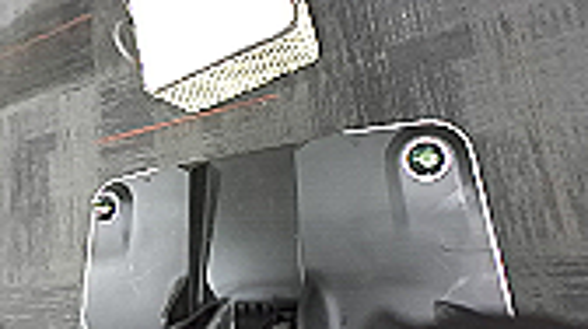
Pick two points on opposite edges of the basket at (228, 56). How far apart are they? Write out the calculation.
Actual size ~ 40.0 cm
Opposite edges: (141, 56), (316, 56)
Apparent size = 316 - 141 = 175 px
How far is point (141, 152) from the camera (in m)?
0.91
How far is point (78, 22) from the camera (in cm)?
105.1
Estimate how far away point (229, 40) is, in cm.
62.0
